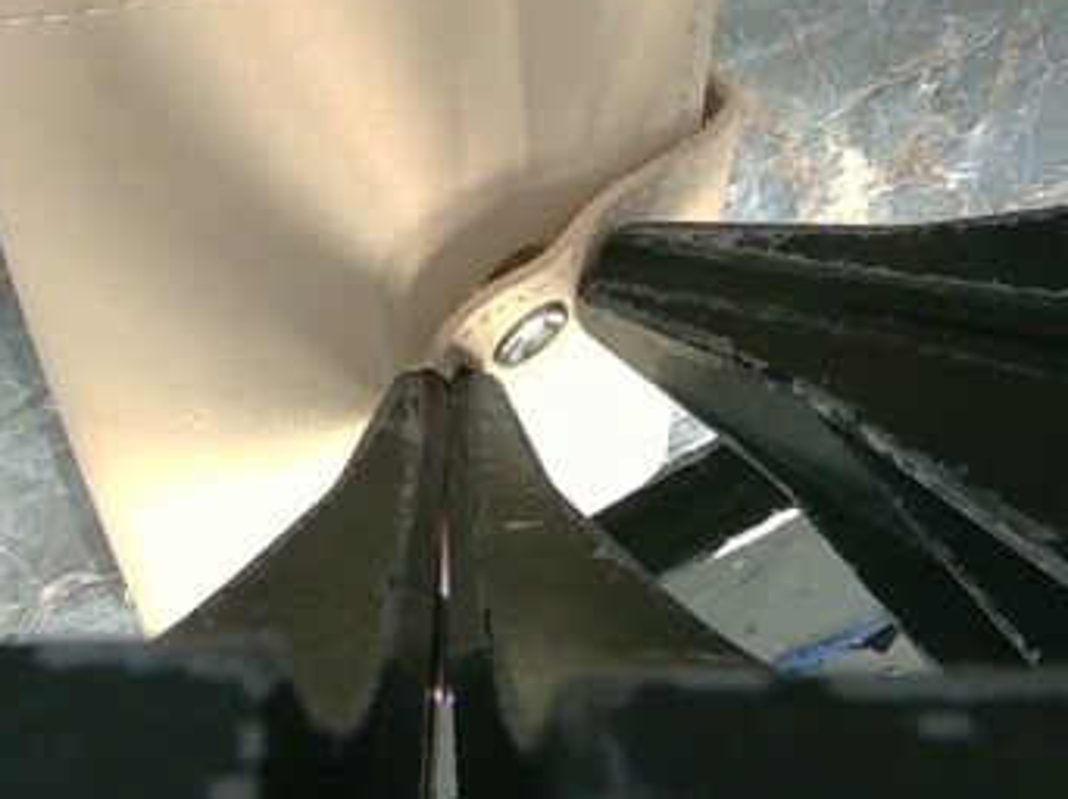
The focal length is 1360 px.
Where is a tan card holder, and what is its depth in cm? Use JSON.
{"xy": [329, 32], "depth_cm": 11.8}
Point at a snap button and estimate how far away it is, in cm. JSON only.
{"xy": [538, 326], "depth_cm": 15.0}
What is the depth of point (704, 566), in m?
0.254
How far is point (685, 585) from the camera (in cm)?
25.5
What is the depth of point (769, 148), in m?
0.186
